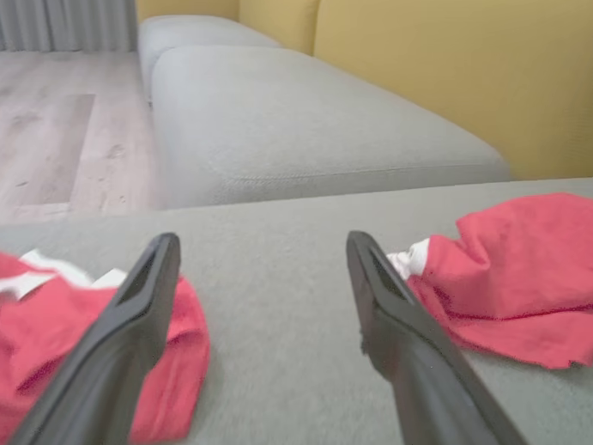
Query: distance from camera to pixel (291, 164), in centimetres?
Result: Roughly 61.8 centimetres from the viewpoint.
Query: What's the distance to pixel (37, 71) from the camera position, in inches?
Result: It's roughly 95.4 inches from the lens.
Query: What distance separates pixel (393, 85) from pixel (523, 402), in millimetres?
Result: About 1013 millimetres apart.
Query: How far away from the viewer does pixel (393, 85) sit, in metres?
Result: It's about 1.131 metres away.
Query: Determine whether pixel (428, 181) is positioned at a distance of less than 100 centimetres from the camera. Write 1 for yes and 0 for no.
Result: 1
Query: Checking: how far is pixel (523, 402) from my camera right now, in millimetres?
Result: I'd estimate 241 millimetres.
